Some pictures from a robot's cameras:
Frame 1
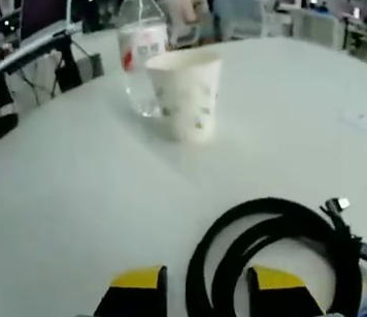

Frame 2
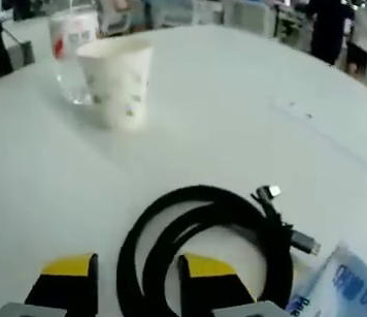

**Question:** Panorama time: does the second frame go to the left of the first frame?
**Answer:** no

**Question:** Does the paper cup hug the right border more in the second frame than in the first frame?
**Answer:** no

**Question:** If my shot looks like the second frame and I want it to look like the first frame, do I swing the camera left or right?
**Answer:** left

